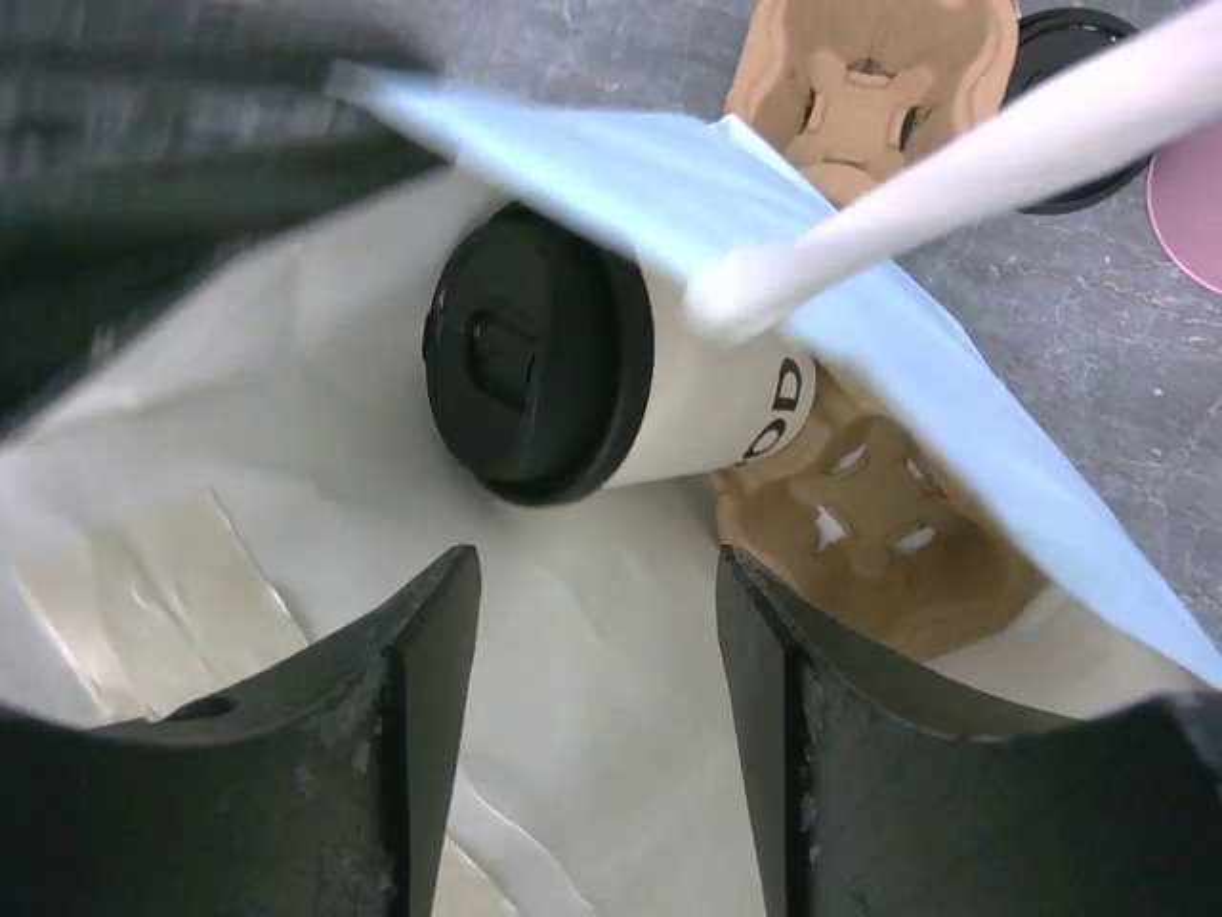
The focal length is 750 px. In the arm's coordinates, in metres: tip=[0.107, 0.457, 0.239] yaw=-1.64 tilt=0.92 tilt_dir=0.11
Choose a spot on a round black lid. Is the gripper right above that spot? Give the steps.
Round black lid: pixel (1058, 39)
Where the gripper would land: (701, 519)
Error right in the picture ≈ 0.159 m
Error up in the picture ≈ 0.209 m
Picture right, in the arm's axes = (cos(yaw), sin(yaw)) = (cos(-1.64), sin(-1.64)) = (-0.069, -0.998)
Picture up, in the arm's axes = (-sin(yaw), cos(yaw)) = (0.998, -0.069)
Move = error right * picture right + error up * picture up = 0.159 * (-0.069, -0.998) + 0.209 * (0.998, -0.069) = (0.198, -0.173) m
Goal = tip + move = (0.107, 0.457) + (0.198, -0.173) = (0.305, 0.284) m
Length of the move = sqrt(0.198^2 + (-0.173)^2) = 0.263 m
Lined up (within 0.02 m)? 0.263 >= 0.02, so no
